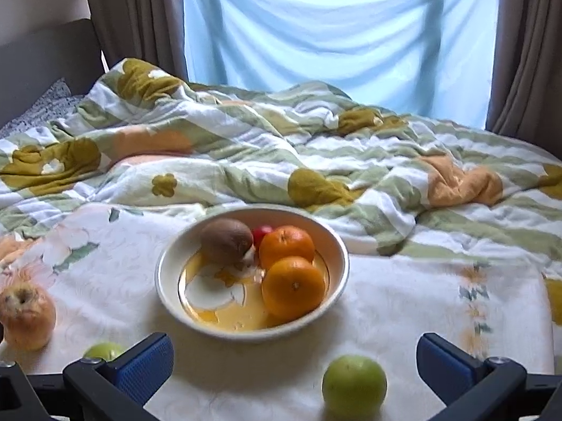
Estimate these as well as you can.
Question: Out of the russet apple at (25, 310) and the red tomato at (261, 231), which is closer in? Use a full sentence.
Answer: Measured from the camera, the closer of the russet apple at (25, 310) and the red tomato at (261, 231) is the russet apple.

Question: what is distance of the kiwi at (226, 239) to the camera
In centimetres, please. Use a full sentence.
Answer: Looking through the camera, the kiwi at (226, 239) is about 41.6 centimetres away.

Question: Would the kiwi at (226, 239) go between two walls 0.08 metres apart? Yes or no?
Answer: Yes

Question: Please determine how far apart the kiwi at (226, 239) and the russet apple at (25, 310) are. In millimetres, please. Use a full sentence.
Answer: The direct distance between the kiwi at (226, 239) and the russet apple at (25, 310) works out to 225 millimetres.

